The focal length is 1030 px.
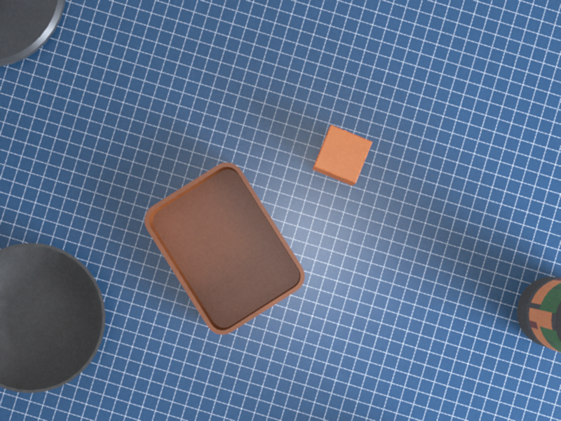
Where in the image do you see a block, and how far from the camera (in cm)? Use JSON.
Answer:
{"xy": [342, 155], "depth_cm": 107.0}

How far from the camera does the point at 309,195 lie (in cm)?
111.5

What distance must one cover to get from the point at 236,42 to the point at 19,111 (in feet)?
0.810

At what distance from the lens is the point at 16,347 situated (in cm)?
110.2

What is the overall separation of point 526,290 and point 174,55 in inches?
17.93

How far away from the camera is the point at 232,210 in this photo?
1.111 meters

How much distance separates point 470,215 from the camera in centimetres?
111.6

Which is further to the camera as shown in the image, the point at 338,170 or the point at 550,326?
the point at 338,170

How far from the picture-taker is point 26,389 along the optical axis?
1070 millimetres

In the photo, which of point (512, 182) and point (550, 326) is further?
point (512, 182)

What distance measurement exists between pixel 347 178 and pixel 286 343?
0.627 feet

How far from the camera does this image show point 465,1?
1124 millimetres

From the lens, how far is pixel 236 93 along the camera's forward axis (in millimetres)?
1118

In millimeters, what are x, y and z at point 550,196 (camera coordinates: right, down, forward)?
(293, -16, 1117)

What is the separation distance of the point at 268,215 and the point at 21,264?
0.270 meters

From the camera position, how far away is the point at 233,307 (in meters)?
1.107

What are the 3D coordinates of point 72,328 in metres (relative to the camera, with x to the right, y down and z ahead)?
(-0.222, 0.126, 1.103)
